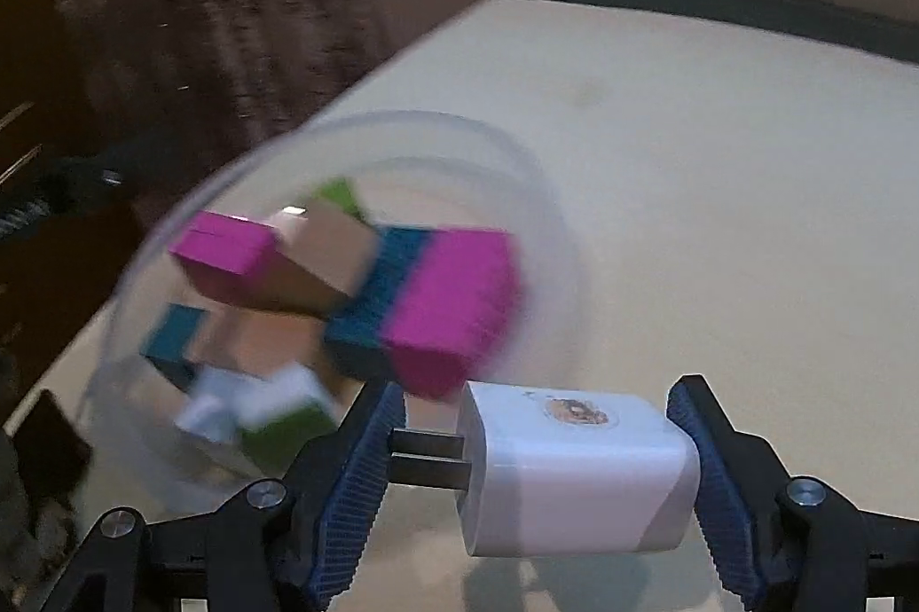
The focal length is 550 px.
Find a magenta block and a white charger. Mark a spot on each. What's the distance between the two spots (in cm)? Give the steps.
Magenta block: at (450, 317), depth ~ 17.8 cm
White charger: at (569, 473), depth ~ 9.0 cm
Offset across the image ~ 3.8 cm
Depth offset = 17.8 - 9.0 = 8.8 cm
Total distance = sqrt(offset across the image**2 + depth offset**2) = sqrt(3.8**2 + 8.8**2) = 9.6 cm
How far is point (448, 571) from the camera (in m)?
0.14
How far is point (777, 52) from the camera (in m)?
0.35
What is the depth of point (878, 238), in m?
0.22
